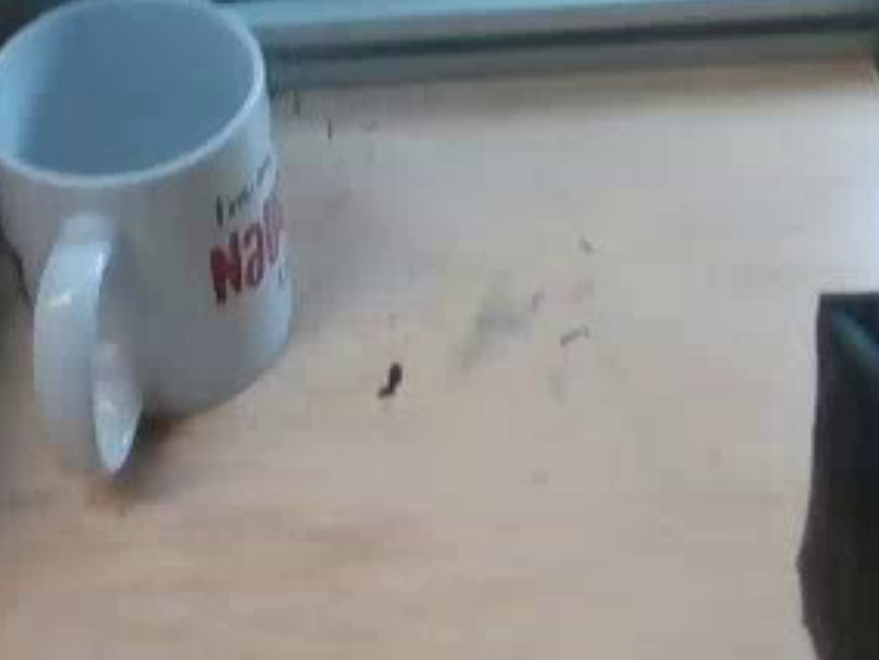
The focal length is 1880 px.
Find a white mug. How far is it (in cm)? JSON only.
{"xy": [122, 113], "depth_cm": 56.9}
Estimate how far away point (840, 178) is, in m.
0.601
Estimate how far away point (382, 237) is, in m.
0.605
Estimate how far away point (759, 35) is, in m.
0.640
